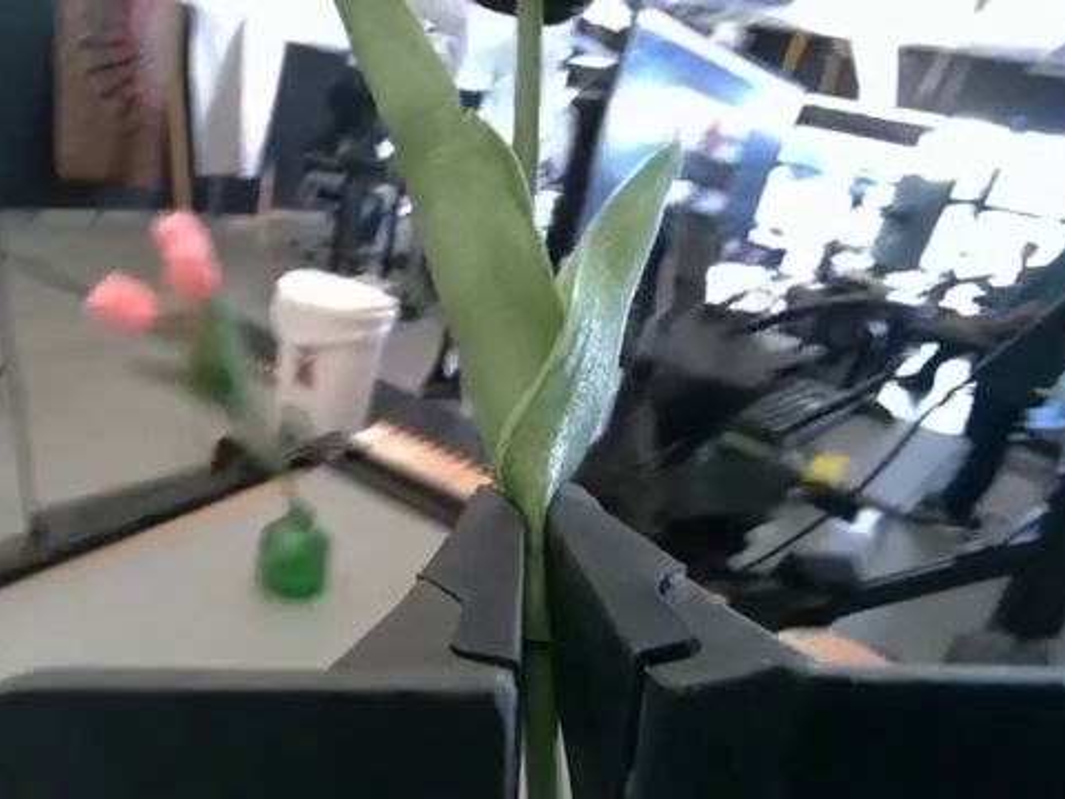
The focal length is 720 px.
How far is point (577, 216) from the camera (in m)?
1.298
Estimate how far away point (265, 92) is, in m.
5.653
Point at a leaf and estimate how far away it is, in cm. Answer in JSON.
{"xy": [491, 269], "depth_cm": 10.0}
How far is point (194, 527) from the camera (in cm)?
75.5
